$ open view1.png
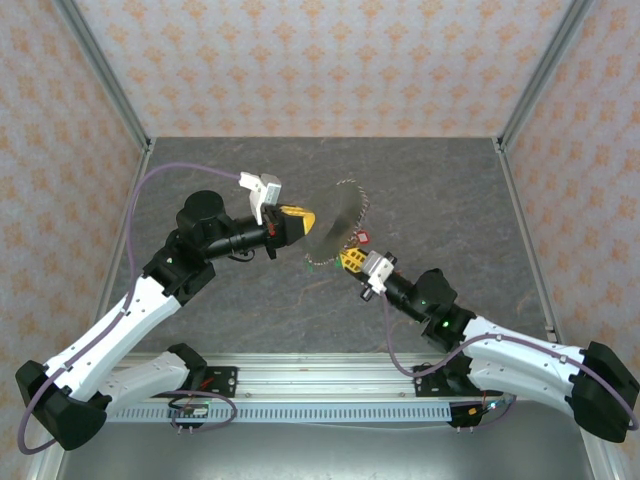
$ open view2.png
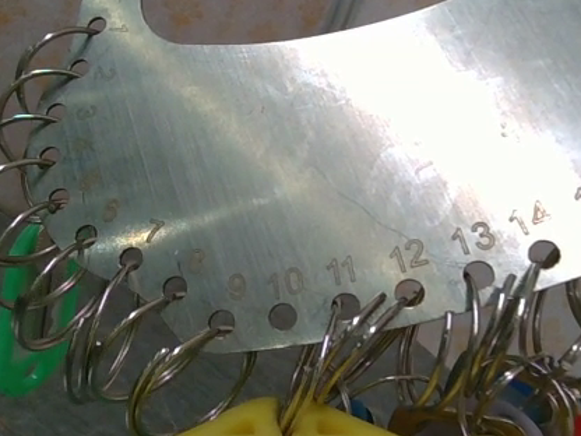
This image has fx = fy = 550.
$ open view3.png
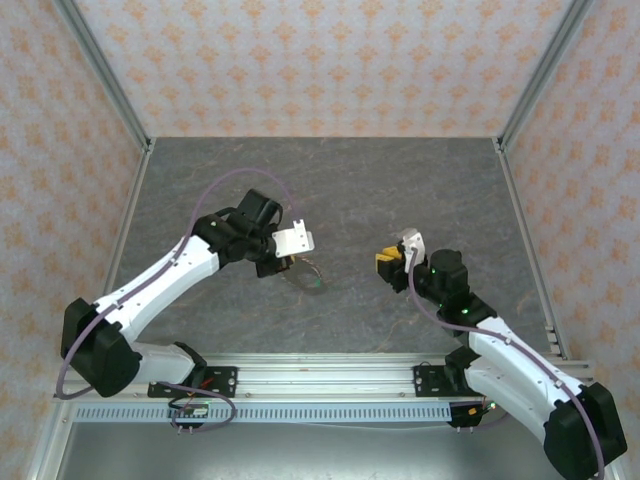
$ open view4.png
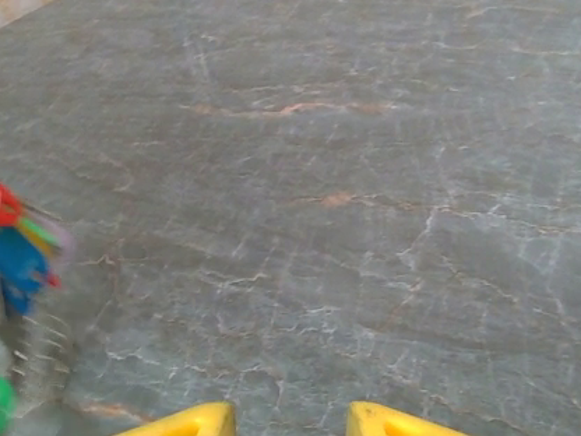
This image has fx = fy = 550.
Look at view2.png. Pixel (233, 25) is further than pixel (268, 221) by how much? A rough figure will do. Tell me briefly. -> Looks like 70 cm.
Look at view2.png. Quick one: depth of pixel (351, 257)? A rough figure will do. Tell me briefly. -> Around 8 cm.
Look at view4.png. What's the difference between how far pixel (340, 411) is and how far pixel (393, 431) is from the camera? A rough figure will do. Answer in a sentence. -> Pixel (340, 411) is farther by 17 cm.
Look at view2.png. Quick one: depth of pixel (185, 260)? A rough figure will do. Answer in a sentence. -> It's 9 cm away.
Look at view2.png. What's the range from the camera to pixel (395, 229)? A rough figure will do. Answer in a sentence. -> The camera is 8 cm from pixel (395, 229).
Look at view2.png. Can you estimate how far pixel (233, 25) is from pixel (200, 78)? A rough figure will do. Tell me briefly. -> Around 73 cm, point to point.
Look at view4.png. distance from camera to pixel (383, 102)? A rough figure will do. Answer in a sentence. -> That's 42 cm.
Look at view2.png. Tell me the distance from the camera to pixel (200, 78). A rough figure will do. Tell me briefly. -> 10 cm from the camera.
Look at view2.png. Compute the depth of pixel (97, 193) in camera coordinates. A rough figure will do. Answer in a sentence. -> I'd estimate 10 cm.
